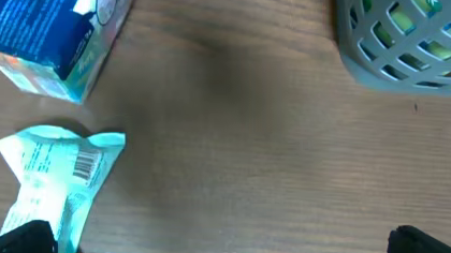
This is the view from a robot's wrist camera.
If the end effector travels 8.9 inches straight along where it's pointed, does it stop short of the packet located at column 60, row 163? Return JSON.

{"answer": false}

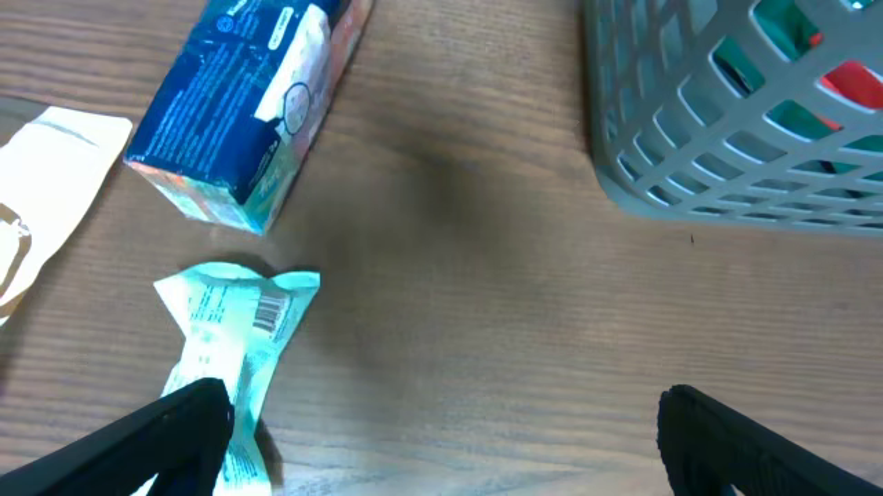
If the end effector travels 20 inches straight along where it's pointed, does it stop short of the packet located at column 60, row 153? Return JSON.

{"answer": false}

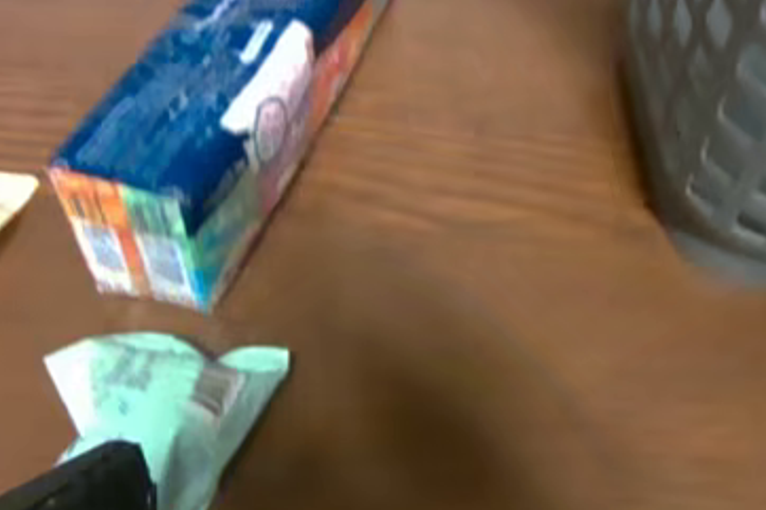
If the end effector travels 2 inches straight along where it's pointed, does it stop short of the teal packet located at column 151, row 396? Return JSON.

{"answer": true}

